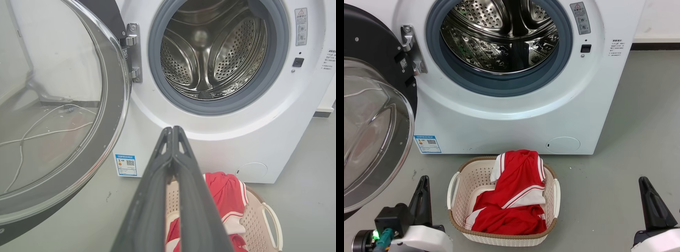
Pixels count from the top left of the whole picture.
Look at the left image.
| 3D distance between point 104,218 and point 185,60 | 28.1 inches |
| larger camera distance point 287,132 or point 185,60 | Point 185,60 |
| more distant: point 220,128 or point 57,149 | Point 220,128 |
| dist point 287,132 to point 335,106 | 48.8 inches |
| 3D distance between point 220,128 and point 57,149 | 16.8 inches |
